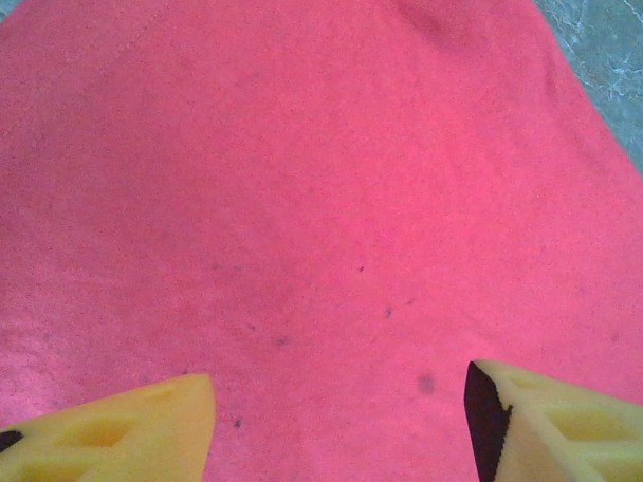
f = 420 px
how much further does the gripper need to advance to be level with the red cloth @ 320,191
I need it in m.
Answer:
~0.083 m.
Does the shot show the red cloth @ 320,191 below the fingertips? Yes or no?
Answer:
No.
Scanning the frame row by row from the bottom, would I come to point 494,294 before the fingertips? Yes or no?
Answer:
No.
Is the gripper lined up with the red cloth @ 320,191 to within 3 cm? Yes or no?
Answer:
Yes.
